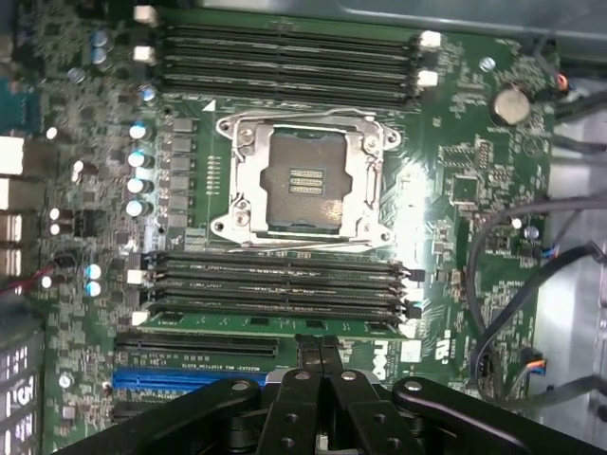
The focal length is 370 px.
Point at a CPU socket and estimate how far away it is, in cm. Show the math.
Position in the image: (306, 174)
Edge pixels: (230, 173), (380, 182)
Span in pixels = √((380 − 230)² + (182 − 173)²) = 150 px
Physical span ≈ 8.4 cm
Distance from the camera = focal length × physical span / span in pixels = 370 × 8.4 / 150 = 20.7 cm
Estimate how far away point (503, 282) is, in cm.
22.0
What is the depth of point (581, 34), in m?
0.20
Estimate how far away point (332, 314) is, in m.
0.21
